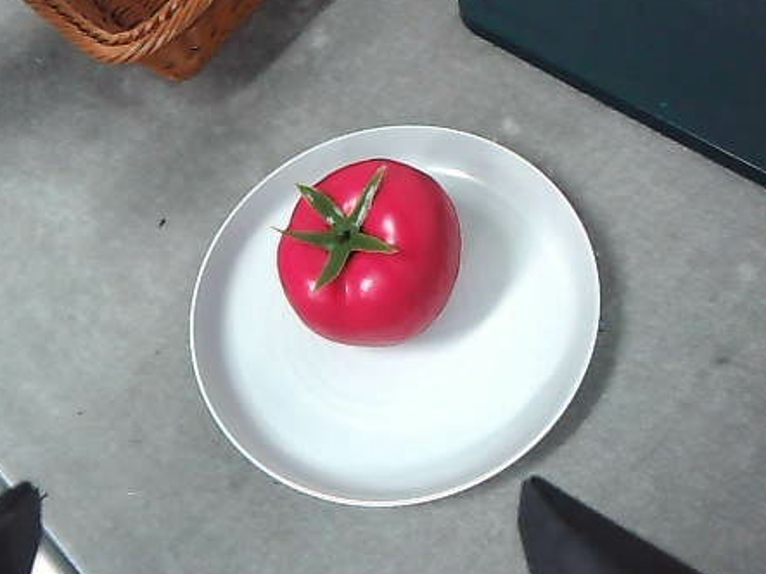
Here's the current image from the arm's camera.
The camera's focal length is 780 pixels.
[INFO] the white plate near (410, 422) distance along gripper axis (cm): 20.0
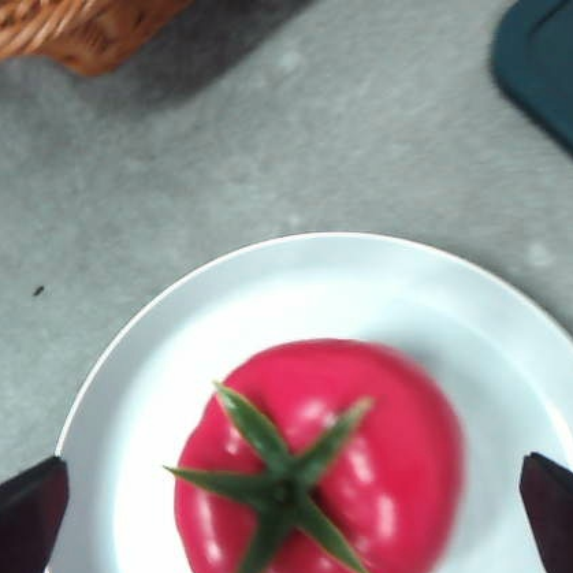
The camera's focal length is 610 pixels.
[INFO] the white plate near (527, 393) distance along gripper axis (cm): 7.7
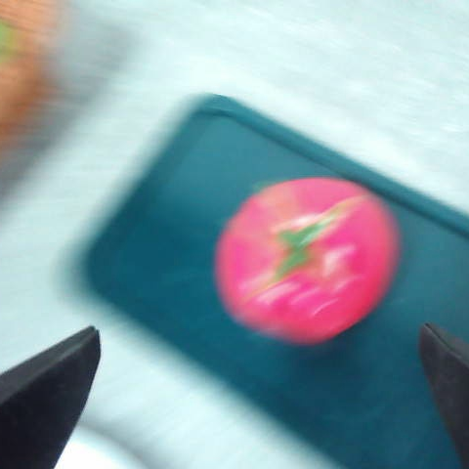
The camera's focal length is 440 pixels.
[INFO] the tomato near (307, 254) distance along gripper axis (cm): 6.8
